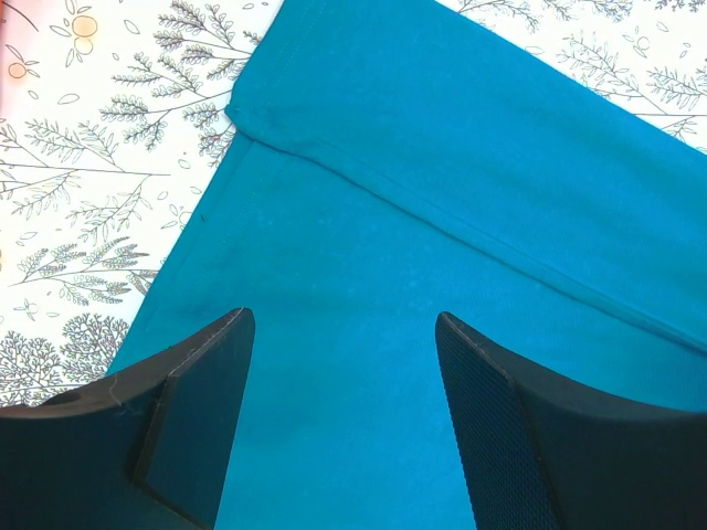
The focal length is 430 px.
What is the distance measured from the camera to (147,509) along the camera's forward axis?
0.076m

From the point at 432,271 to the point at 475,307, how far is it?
0.033 m

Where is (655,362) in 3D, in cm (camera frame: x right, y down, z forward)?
(18.4, 5.5, 25.3)

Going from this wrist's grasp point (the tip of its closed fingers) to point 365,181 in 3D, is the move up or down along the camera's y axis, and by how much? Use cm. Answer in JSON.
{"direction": "up", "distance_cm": 6.5}

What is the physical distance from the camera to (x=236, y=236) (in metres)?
0.236

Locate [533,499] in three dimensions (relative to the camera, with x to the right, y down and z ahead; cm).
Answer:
(3.1, 3.9, 7.2)

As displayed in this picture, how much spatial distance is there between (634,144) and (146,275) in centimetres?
28.2

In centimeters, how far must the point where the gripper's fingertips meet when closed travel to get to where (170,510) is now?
7.9

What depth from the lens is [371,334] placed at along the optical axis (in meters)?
0.243

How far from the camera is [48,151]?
228 mm

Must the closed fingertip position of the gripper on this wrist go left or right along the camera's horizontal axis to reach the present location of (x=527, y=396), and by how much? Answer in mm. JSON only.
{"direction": "right", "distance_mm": 34}

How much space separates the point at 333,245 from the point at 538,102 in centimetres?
13.9

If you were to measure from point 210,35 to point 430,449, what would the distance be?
260mm

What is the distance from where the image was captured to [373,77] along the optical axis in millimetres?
232

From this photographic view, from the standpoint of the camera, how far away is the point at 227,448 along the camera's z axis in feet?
0.400

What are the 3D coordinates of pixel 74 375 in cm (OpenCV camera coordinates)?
(-14.9, 5.9, 23.7)

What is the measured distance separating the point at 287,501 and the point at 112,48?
26.7 centimetres

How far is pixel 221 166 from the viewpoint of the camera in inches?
9.18

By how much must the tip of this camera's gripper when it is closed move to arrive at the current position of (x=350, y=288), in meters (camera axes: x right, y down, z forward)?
(0.005, -0.007, 0.091)

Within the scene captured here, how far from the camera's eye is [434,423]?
0.248 metres

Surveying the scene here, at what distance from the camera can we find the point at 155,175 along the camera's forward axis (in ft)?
0.762

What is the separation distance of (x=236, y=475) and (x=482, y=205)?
0.205 metres
